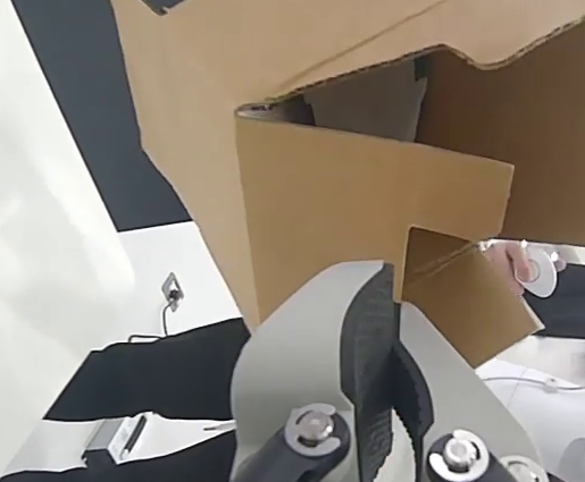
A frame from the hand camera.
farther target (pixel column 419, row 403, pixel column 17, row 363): Pixel column 17, row 363.
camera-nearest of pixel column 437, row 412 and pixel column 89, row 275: Pixel column 437, row 412.
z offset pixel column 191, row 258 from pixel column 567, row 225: 91.2 in.
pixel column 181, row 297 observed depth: 89.5 in.
